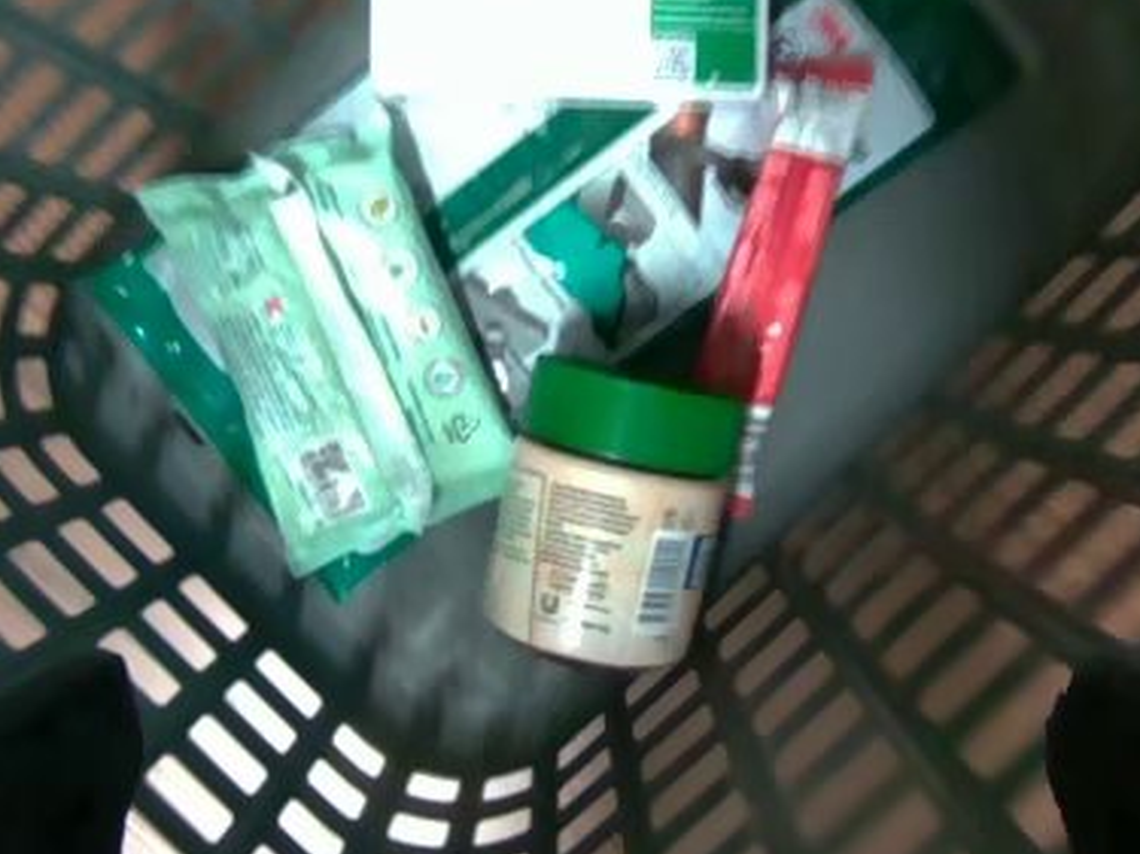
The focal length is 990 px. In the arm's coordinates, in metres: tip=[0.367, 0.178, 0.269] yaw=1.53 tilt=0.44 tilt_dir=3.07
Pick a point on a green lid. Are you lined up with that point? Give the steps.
Green lid: at (646, 423)
Going straight down, the gripper lands at: (574, 468)
Error right in the picture ≈ 0.019 m
Error up in the picture ≈ 0.013 m
Picture right, in the arm's axes = (cos(yaw), sin(yaw)) = (cos(1.53), sin(1.53)) = (0.041, 0.999)
Picture up, in the arm's axes = (-sin(yaw), cos(yaw)) = (-0.999, 0.041)
Move = error right · picture right + error up · picture up = 0.019 · (0.041, 0.999) + 0.013 · (-0.999, 0.041) = (-0.012, 0.020) m
Target = tip + move = (0.367, 0.178) + (-0.012, 0.020) = (0.355, 0.198) m
Distance to move = √((-0.012)² + 0.020²) = 0.023 m
Lined up (within 0.02 m)? 0.023 ≥ 0.02, so no
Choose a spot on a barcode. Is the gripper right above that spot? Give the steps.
Barcode: at (673, 554)
Going straight down, the gripper lands at: (574, 468)
Error right in the picture ≈ 0.028 m
Error up in the picture ≈ -0.025 m
Picture right, in the arm's axes = (cos(yaw), sin(yaw)) = (cos(1.53), sin(1.53)) = (0.041, 0.999)
Picture up, in the arm's axes = (-sin(yaw), cos(yaw)) = (-0.999, 0.041)
Move = error right · picture right + error up · picture up = 0.028 · (0.041, 0.999) + (-0.025) · (-0.999, 0.041) = (0.026, 0.027) m
Target = tip + move = (0.367, 0.178) + (0.026, 0.027) = (0.393, 0.205) m
Distance to move = √(0.026² + 0.027²) = 0.037 m
Lined up (within 0.02 m)? 0.037 ≥ 0.02, so no
